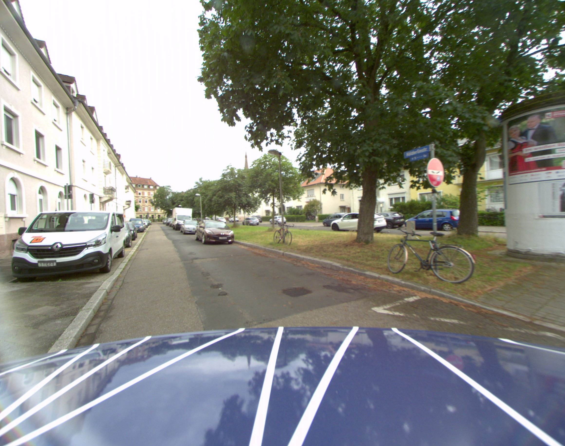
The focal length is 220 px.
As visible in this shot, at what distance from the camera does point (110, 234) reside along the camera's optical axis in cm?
694

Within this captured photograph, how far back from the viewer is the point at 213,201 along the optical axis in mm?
26237

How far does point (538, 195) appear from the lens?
17.6 ft

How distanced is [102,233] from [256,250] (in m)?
6.11

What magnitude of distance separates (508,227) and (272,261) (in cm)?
711

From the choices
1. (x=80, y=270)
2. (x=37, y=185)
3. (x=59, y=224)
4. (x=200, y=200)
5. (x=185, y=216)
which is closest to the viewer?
(x=80, y=270)

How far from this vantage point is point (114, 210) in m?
31.5

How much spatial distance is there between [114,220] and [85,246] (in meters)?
2.26

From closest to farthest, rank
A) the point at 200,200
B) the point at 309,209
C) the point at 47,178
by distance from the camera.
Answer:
the point at 47,178
the point at 200,200
the point at 309,209

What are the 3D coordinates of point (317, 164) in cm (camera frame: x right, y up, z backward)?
(142, 241, -896)

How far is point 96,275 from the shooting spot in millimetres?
6354

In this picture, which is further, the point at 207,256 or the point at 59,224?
the point at 207,256

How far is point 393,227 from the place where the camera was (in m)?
21.8

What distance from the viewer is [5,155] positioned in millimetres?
9245

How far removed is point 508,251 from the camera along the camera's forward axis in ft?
20.1

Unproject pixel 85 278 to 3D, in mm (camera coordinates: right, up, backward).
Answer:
(-5863, -1649, -6573)

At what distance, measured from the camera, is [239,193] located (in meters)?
28.2

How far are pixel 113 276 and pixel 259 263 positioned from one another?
450 centimetres

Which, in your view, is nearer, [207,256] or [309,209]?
[207,256]

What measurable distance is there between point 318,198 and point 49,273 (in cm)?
3880

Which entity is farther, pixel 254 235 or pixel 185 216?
pixel 185 216

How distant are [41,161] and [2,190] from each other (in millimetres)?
4738

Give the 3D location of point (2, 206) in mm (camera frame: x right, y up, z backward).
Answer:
(-11520, 699, -8990)
